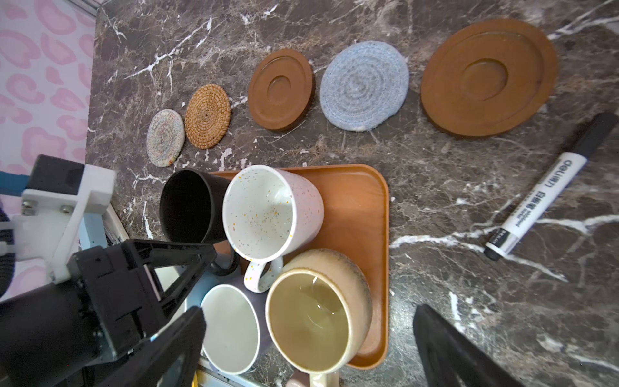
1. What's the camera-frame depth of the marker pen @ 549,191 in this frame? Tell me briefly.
Its depth is about 19.0 cm.
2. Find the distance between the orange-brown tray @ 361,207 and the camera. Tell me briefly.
26.6 cm, roughly.
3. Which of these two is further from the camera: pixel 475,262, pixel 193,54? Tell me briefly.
Pixel 193,54 is the more distant one.
